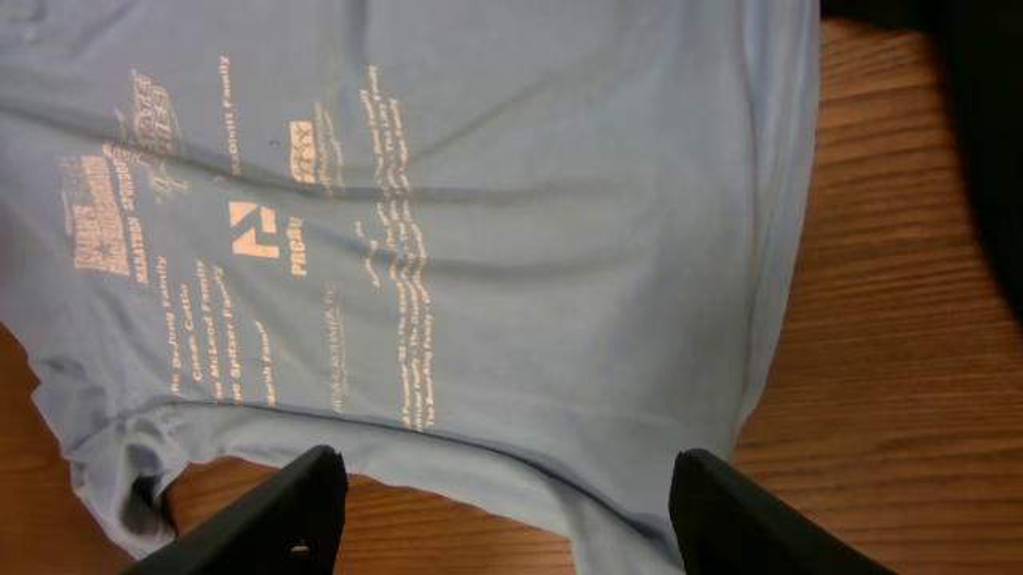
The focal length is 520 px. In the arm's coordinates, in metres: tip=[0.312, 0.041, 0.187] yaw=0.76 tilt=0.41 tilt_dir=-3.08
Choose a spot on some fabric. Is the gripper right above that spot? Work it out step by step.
Fabric: at (403, 226)
Where the gripper would land: (625, 293)
Error right in the picture ≈ -0.137 m
Error up in the picture ≈ 0.033 m
Picture right, in the arm's axes = (cos(yaw), sin(yaw)) = (cos(0.76), sin(0.76)) = (0.725, 0.689)
Picture up, in the arm's axes = (-sin(yaw), cos(yaw)) = (-0.689, 0.725)
Move = error right × picture right + error up × picture up = -0.137 × (0.725, 0.689) + 0.033 × (-0.689, 0.725) = (-0.122, -0.070) m
Goal = tip + move = (0.312, 0.041) + (-0.122, -0.070) = (0.190, -0.029) m
Distance to move = √((-0.122)² + (-0.070)²) = 0.141 m
Lined up (within 0.02 m)? 0.141 ≥ 0.02, so no
